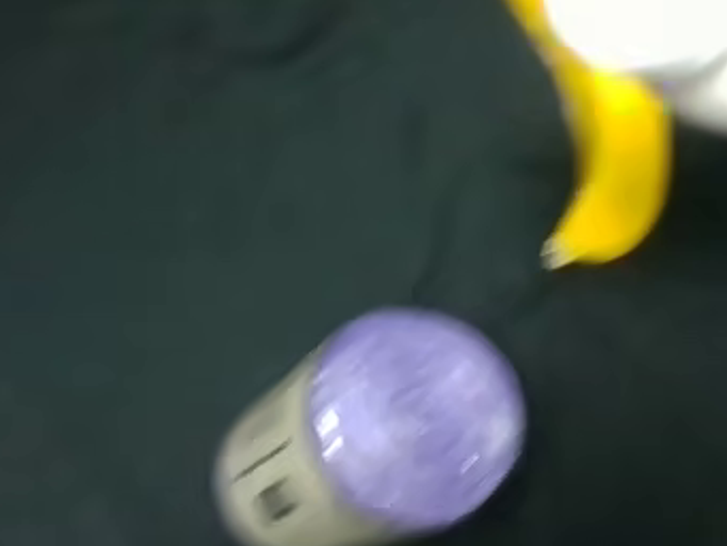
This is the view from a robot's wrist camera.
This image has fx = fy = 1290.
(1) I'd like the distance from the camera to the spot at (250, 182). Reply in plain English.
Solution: The z-distance from the camera to the spot at (250, 182) is 436 millimeters.
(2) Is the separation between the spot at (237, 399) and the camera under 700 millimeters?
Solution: Yes.
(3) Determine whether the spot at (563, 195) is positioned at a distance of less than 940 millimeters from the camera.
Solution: Yes.
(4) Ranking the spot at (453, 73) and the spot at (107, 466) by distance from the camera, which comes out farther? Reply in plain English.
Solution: Out of the spot at (453, 73) and the spot at (107, 466), the one further from the camera is the spot at (453, 73).
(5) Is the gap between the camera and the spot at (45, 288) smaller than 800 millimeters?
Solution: Yes.
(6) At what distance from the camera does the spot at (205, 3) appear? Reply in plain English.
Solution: The range from the camera to the spot at (205, 3) is 456 millimeters.
